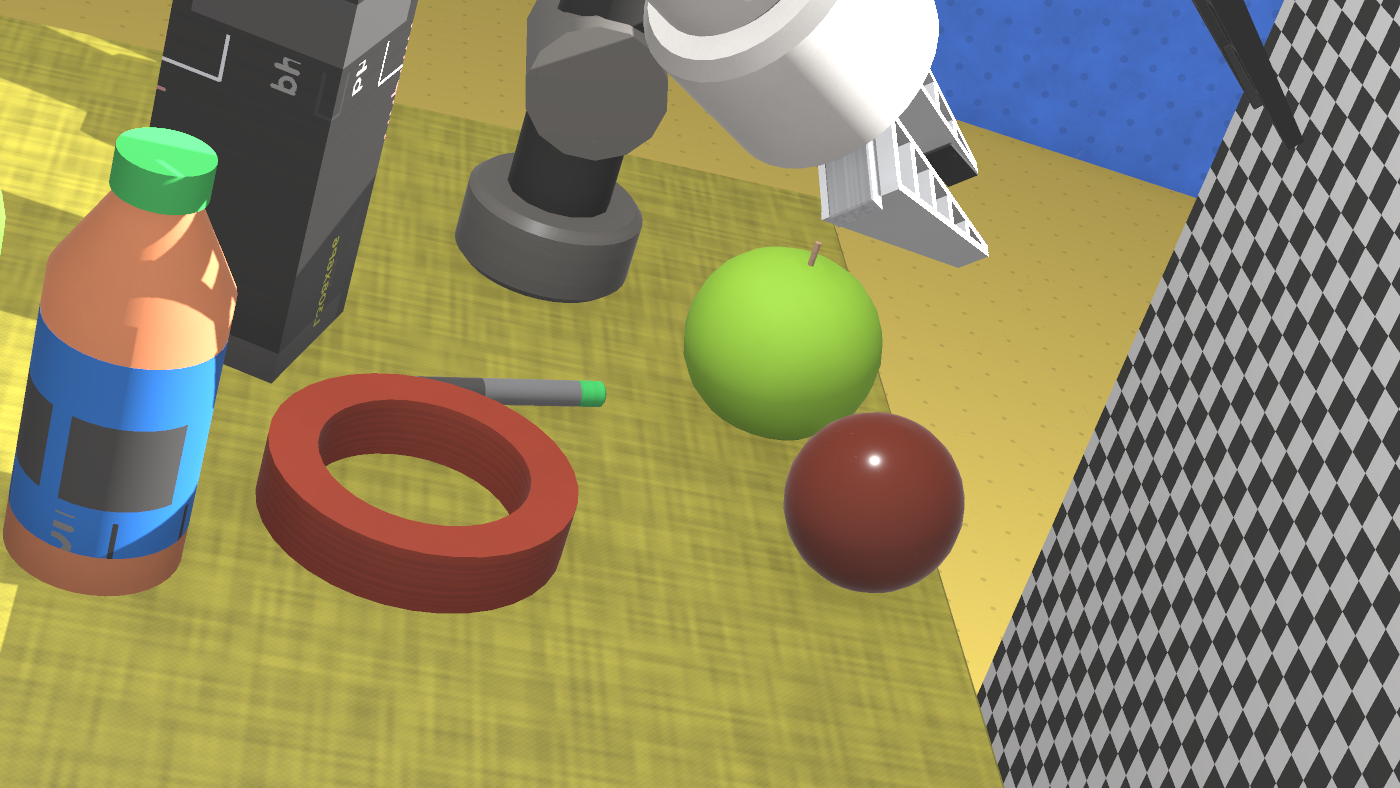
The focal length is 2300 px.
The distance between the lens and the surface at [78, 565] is 724 mm.
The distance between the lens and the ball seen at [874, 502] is 817 mm.
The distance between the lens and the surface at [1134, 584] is 1168 mm.
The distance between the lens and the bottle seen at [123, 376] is 690 mm.
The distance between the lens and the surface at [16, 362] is 829 mm.
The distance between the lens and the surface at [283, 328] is 851 mm.
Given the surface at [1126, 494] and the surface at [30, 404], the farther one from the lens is the surface at [1126, 494].
